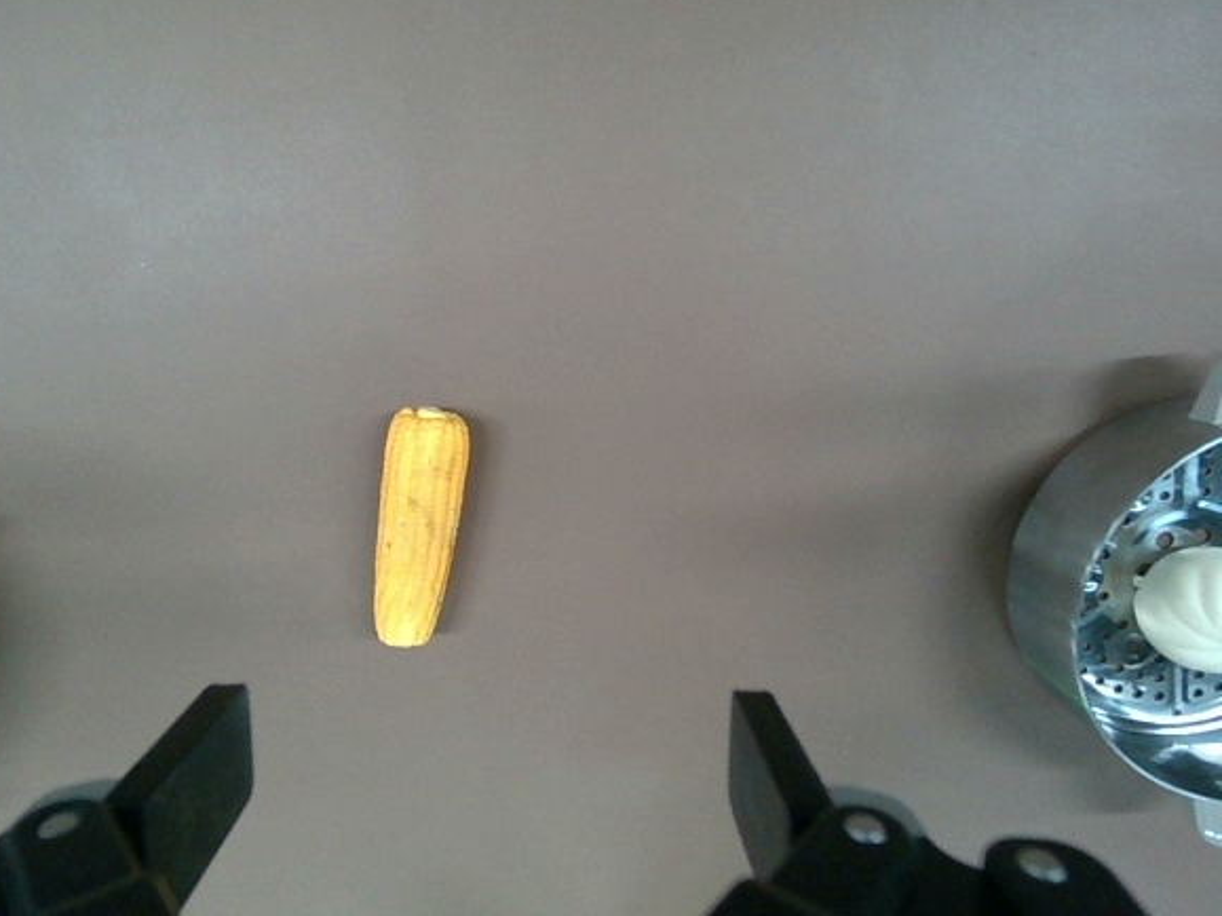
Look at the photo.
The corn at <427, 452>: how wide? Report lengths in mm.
Roughly 48 mm.
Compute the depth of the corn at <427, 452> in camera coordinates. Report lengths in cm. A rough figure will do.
Close to 49 cm.
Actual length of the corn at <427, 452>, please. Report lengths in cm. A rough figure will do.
around 15 cm
